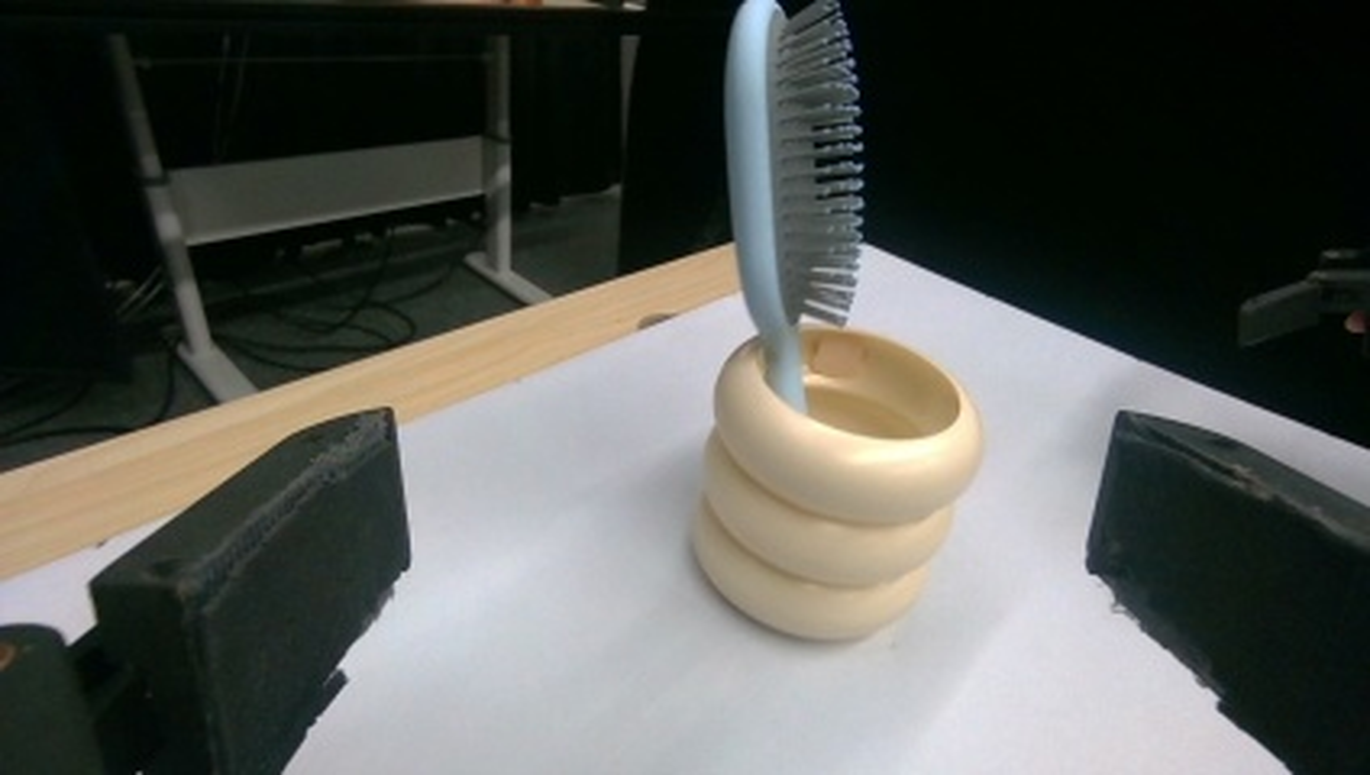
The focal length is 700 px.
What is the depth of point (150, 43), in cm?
122.3
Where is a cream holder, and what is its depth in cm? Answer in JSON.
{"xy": [835, 482], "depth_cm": 23.6}
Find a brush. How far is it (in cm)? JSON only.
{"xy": [793, 111], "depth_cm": 22.1}
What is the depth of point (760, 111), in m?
0.209
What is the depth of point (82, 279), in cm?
109.8
